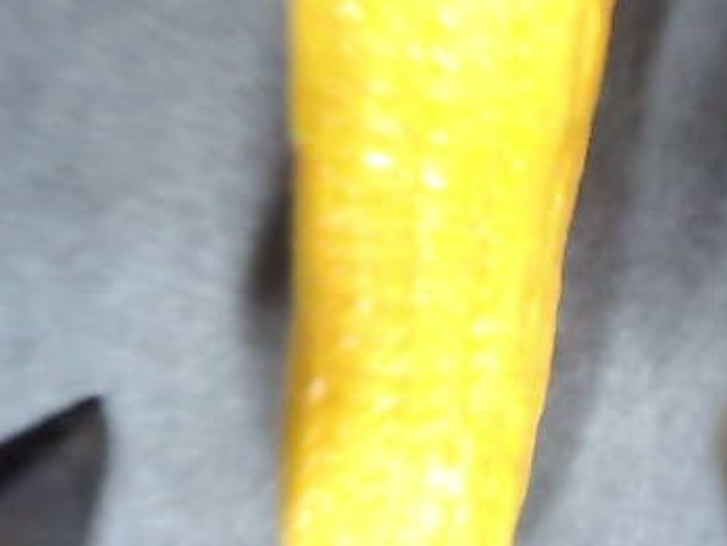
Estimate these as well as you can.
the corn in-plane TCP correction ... 0 centimetres to the right, 3 centimetres up.
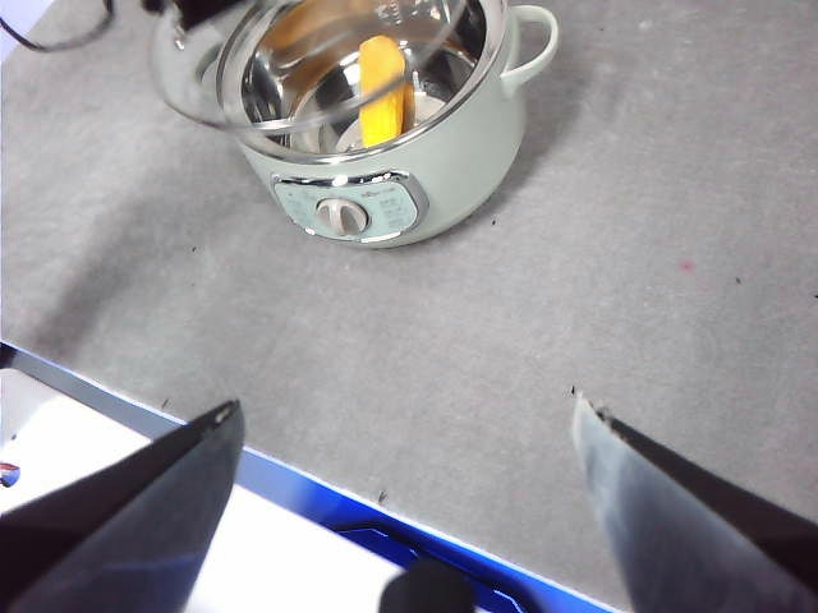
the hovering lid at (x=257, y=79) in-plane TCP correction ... 14 centimetres to the left, 7 centimetres up.
